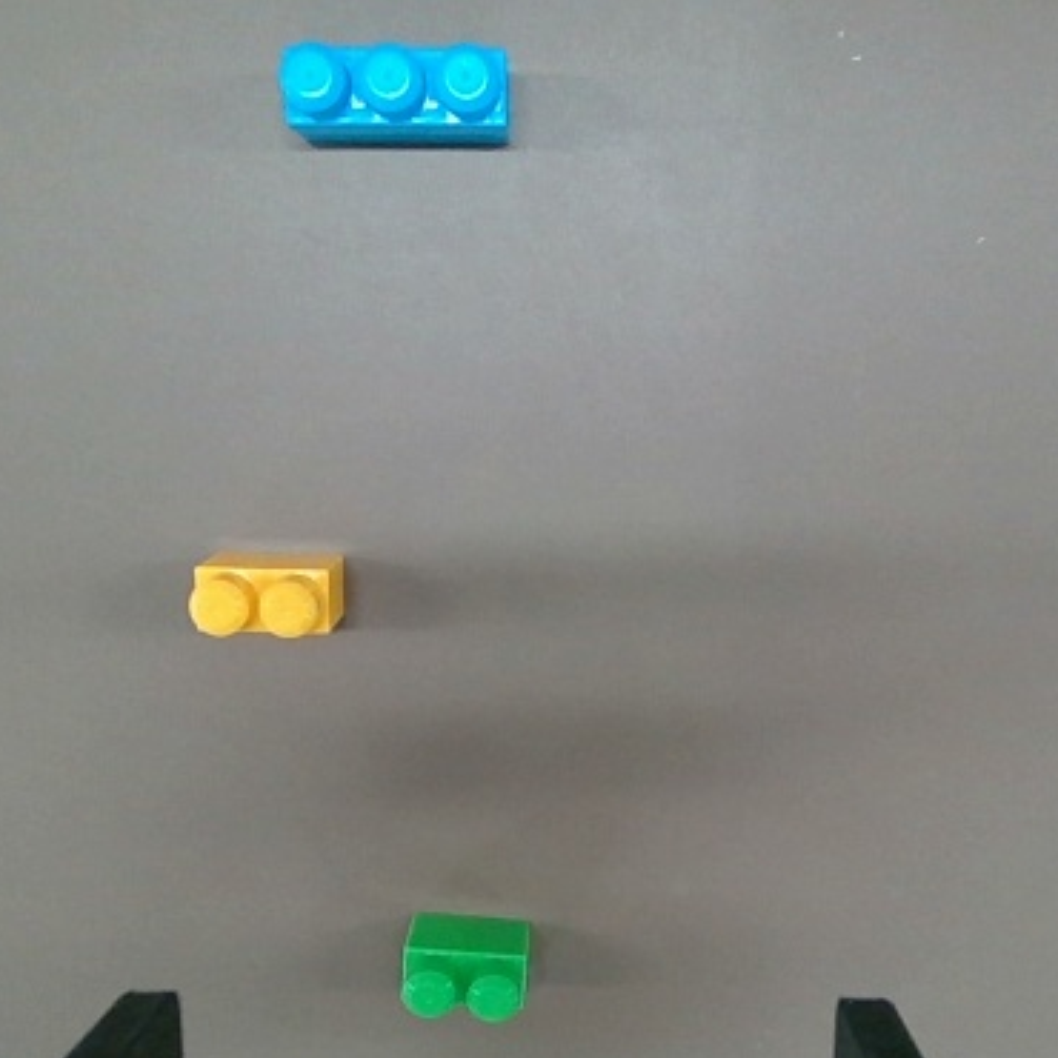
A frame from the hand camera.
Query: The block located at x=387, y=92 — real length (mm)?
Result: about 93 mm
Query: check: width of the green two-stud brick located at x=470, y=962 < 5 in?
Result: yes
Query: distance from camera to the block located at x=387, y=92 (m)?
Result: about 0.461 m
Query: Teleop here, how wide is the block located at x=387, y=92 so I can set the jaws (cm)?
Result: about 4.1 cm
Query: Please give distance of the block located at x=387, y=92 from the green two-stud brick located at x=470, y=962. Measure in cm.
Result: about 40.9 cm
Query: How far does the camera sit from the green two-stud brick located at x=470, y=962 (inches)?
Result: about 22.1 in
